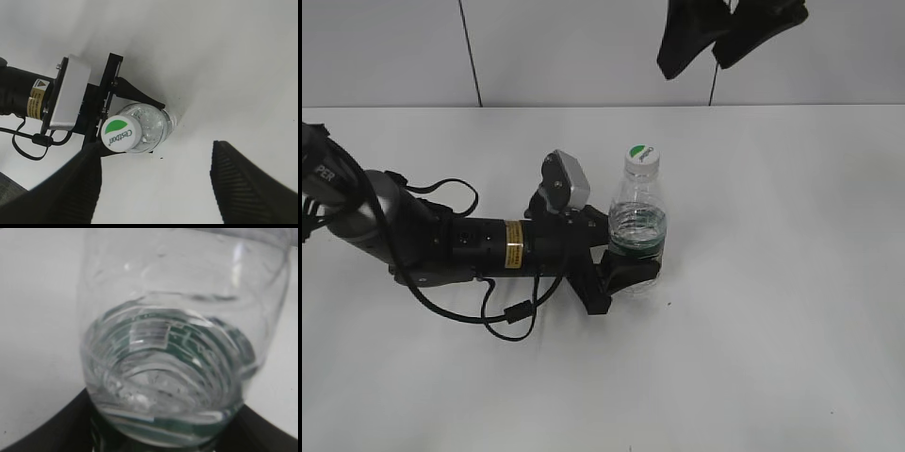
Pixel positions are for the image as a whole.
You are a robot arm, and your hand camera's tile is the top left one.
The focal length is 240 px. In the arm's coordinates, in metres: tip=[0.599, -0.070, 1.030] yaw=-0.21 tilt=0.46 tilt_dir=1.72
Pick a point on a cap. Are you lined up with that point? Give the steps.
Cap: pixel (121, 133)
Spot straight below the gripper: (182, 126)
Error right in the picture ≈ -0.042 m
Error up in the picture ≈ 0.005 m, after correcting for the viewing angle (in raw pixels, the point is below the landing spot)
Picture right, in the arm's axes = (cos(yaw), sin(yaw)) = (cos(-0.21), sin(-0.21)) = (0.978, -0.208)
Picture up, in the arm's axes = (-sin(yaw), cos(yaw)) = (0.208, 0.978)
Move = error right × picture right + error up × picture up = -0.042 × (0.978, -0.208) + 0.005 × (0.208, 0.978) = (-0.040, 0.014) m
Target = tip + move = (0.599, -0.070) + (-0.040, 0.014) = (0.559, -0.056) m
Length of the move = √((-0.040)² + 0.014²) = 0.042 m
Lined up (within 0.02 m)? 0.042 ≥ 0.02, so no
